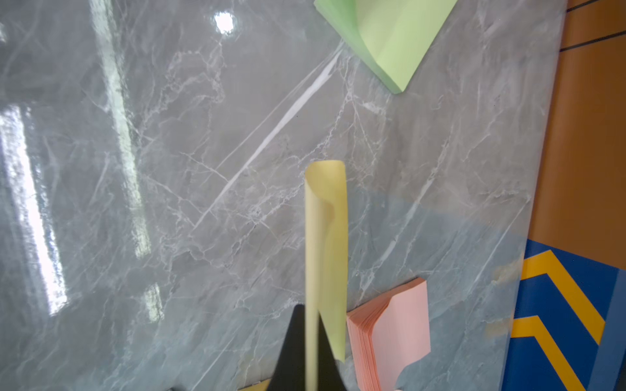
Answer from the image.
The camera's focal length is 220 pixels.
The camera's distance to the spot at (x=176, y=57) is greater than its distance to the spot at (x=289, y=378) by 54mm.
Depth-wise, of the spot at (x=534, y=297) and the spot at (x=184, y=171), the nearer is the spot at (x=184, y=171).
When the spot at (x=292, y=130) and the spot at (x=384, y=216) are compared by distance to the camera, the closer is the spot at (x=292, y=130).
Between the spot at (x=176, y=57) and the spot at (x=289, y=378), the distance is 139mm.
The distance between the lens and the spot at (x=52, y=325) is 116mm.
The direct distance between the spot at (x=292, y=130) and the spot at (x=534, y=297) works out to 365mm.
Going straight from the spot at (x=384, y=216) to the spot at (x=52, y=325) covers 210mm.
